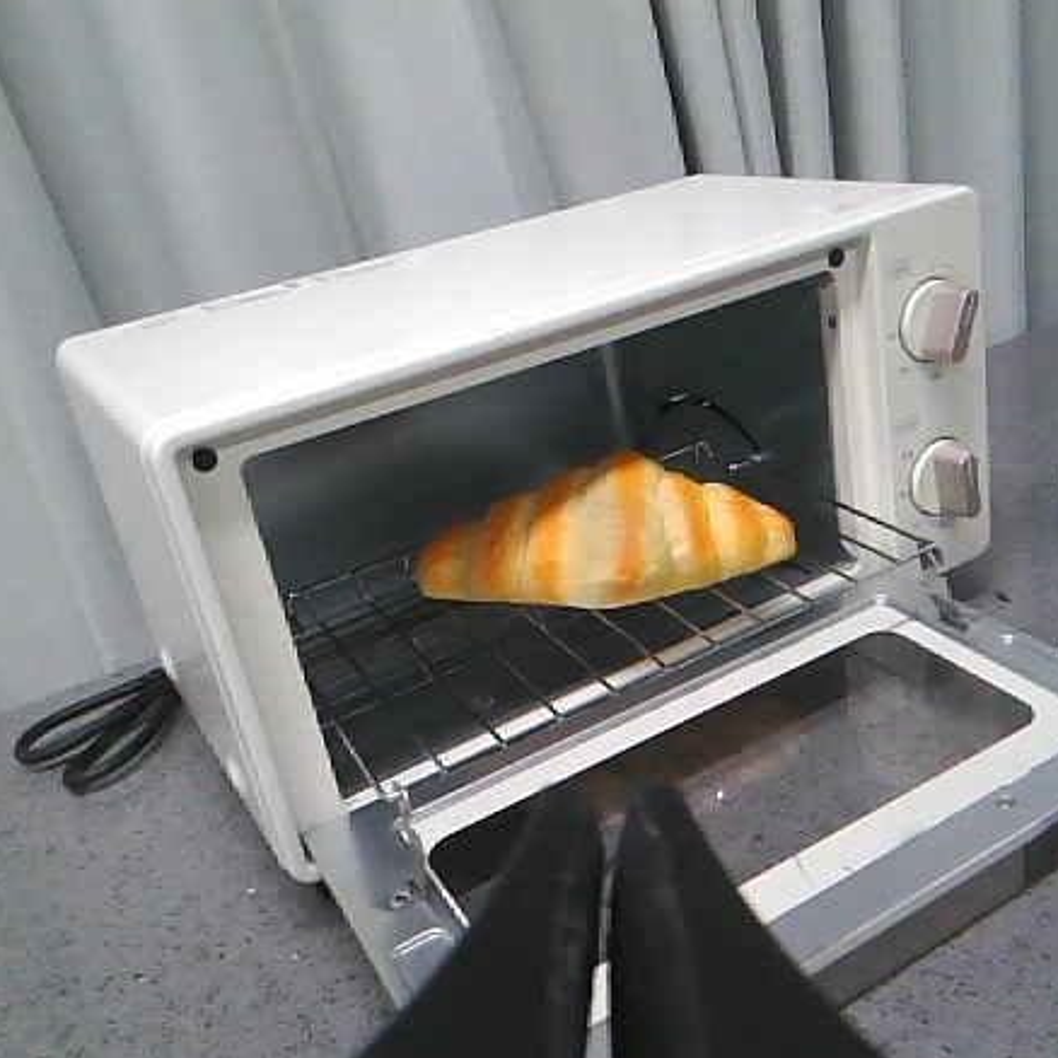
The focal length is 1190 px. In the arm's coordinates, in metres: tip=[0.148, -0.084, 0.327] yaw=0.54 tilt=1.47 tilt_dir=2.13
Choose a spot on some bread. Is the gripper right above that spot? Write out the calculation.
Bread: at (619, 532)
Going straight down, the gripper lands: below the picture
Offset right in the picture ≈ -0.011 m
Offset up in the picture ≈ 0.320 m
Picture right, in the arm's axes = (cos(yaw), sin(yaw)) = (cos(0.54), sin(0.54)) = (0.858, 0.514)
Picture up, in the arm's axes = (-sin(yaw), cos(yaw)) = (-0.514, 0.858)
Move = offset right × picture right + offset up × picture up = -0.011 × (0.858, 0.514) + 0.320 × (-0.514, 0.858) = (-0.174, 0.269) m
New position = tip + move = (0.148, -0.084) + (-0.174, 0.269) = (-0.026, 0.185) m
Length of the move = √((-0.174)² + 0.269²) = 0.320 m
Lined up (within 0.02 m)? 0.320 ≥ 0.02, so no
